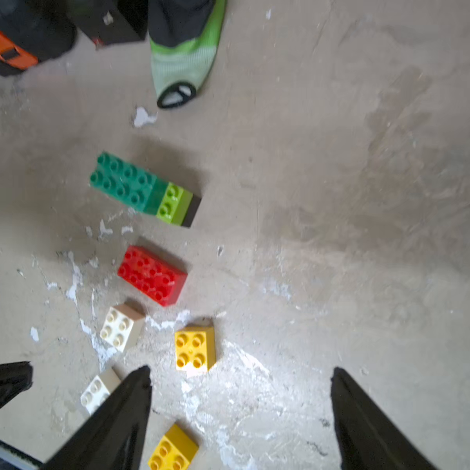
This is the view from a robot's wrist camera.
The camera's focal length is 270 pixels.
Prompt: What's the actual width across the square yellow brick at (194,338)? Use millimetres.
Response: Best guess: 35 millimetres.

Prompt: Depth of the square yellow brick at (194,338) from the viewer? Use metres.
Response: I'd say 0.233 metres.

